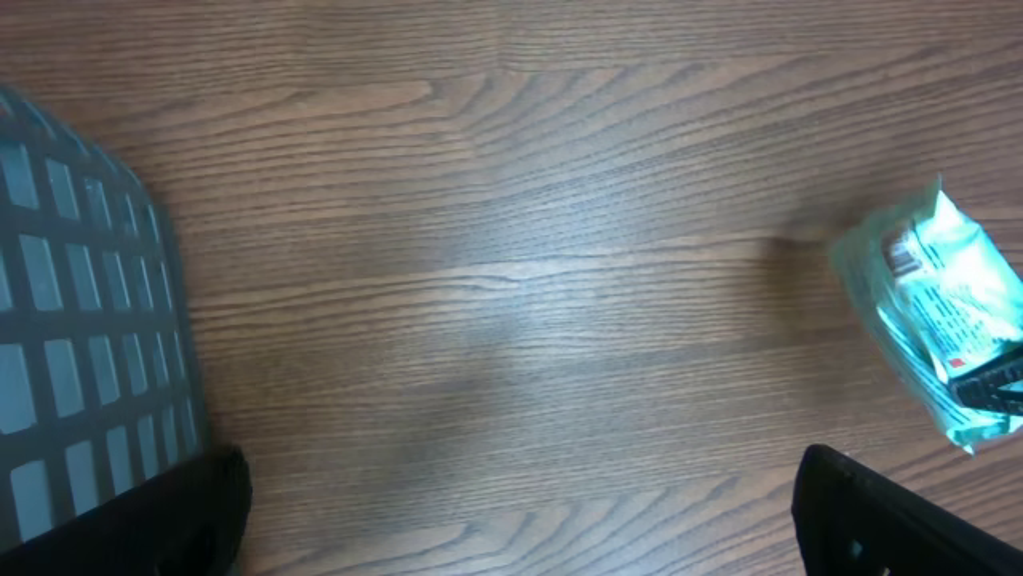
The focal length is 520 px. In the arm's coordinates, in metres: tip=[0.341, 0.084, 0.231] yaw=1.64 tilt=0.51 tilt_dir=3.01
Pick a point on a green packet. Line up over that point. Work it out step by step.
Green packet: pixel (932, 282)
Spot straight below the gripper: (470, 359)
Gap right in the picture ≈ 0.221 m
Gap up in the picture ≈ 0.047 m
Picture right, in the arm's axes = (cos(yaw), sin(yaw)) = (cos(1.64), sin(1.64)) = (-0.069, 0.998)
Picture up, in the arm's axes = (-sin(yaw), cos(yaw)) = (-0.998, -0.069)
Move = gap right · picture right + gap up · picture up = 0.221 · (-0.069, 0.998) + 0.047 · (-0.998, -0.069) = (-0.062, 0.217) m
Goal = tip + move = (0.341, 0.084) + (-0.062, 0.217) = (0.279, 0.301) m
Length of the move = √((-0.062)² + 0.217²) = 0.226 m
Lined up before moving (within 0.02 m)? 0.226 ≥ 0.02, so no
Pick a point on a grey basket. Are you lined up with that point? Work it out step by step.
Grey basket: pixel (101, 391)
Spot straight below the gripper: (470, 359)
Gap right in the picture ≈ -0.145 m
Gap up in the picture ≈ -0.002 m
Picture right, in the arm's axes = (cos(yaw), sin(yaw)) = (cos(1.64), sin(1.64)) = (-0.069, 0.998)
Picture up, in the arm's axes = (-sin(yaw), cos(yaw)) = (-0.998, -0.069)
Move = gap right · picture right + gap up · picture up = -0.145 · (-0.069, 0.998) + (-0.002) · (-0.998, -0.069) = (0.012, -0.145) m
Goal = tip + move = (0.341, 0.084) + (0.012, -0.145) = (0.353, -0.061) m
Length of the move = √(0.012² + (-0.145)²) = 0.145 m
Lined up (within 0.02 m)? 0.145 ≥ 0.02, so no
